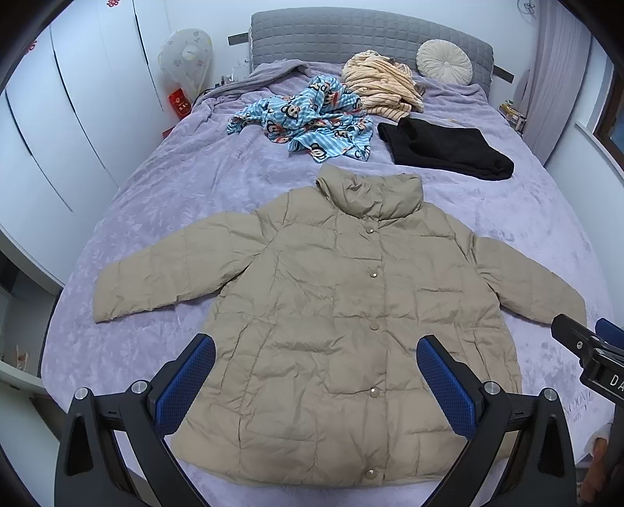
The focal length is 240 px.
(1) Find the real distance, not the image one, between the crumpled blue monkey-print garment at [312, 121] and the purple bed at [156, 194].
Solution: around 51.8 cm
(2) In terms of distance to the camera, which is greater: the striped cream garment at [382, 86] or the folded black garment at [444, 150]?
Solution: the striped cream garment
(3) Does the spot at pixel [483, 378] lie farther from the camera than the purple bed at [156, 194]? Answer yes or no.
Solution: no
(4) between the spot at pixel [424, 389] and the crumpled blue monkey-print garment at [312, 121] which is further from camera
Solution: the crumpled blue monkey-print garment at [312, 121]
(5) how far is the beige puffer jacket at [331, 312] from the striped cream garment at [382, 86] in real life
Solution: around 93.0 cm
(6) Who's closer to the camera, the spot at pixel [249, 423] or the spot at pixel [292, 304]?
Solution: the spot at pixel [249, 423]
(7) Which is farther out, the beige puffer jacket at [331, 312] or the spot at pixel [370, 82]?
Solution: the spot at pixel [370, 82]
